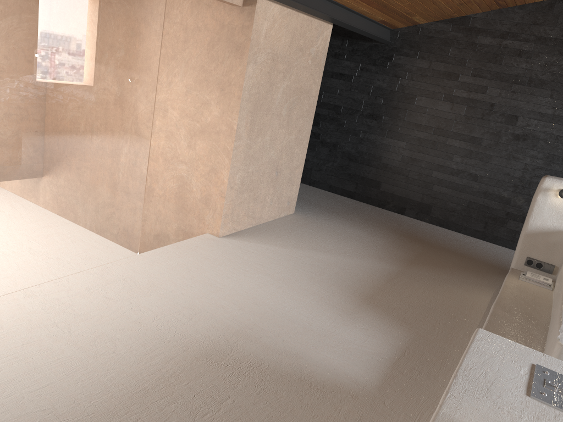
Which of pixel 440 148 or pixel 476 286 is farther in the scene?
pixel 440 148

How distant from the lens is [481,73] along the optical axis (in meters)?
5.81

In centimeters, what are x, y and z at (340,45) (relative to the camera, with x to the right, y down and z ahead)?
(80, -223, 660)

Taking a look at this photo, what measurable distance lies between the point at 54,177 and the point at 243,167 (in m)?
1.85

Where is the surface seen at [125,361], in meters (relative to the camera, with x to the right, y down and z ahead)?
(-0.83, 0.80, 2.58)

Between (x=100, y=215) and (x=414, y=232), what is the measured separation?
3795mm

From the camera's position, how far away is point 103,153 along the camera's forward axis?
3265 millimetres

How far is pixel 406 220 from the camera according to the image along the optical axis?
6367 millimetres

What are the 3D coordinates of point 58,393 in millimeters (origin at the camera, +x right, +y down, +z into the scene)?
(-1038, 856, 2270)

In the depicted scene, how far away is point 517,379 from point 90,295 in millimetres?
2476

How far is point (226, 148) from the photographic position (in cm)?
432

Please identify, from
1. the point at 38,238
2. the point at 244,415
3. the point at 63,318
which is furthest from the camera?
the point at 38,238

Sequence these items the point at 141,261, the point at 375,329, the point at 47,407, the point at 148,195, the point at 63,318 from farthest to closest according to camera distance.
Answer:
the point at 148,195, the point at 141,261, the point at 375,329, the point at 63,318, the point at 47,407

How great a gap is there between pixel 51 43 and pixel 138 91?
71 cm

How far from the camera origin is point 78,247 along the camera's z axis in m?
3.33

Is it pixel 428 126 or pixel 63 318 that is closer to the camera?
pixel 63 318

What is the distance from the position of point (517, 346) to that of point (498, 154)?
4074 mm

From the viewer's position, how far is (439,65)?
6.03m

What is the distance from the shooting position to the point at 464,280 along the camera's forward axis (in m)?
4.66

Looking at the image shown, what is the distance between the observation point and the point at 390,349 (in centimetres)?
320

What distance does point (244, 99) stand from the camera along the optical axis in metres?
4.20

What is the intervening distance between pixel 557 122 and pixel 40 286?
17.9 ft

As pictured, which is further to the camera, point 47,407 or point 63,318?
point 63,318
